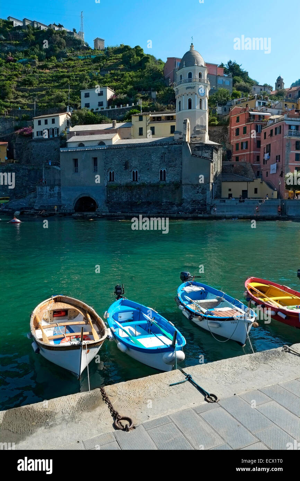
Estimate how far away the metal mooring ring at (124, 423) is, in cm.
454.7
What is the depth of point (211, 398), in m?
5.07
